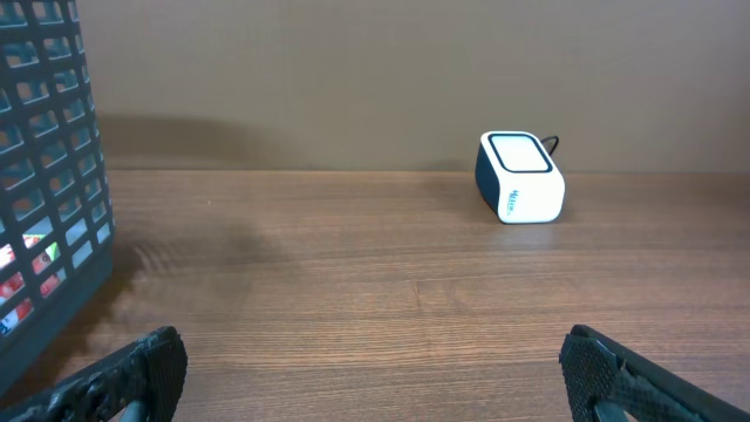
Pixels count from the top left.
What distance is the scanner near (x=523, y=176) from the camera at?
About 47.7 centimetres.
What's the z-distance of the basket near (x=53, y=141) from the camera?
That's 27.9 centimetres.
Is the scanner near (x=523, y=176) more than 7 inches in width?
No
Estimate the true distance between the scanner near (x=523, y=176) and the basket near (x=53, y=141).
46.8 centimetres or so.
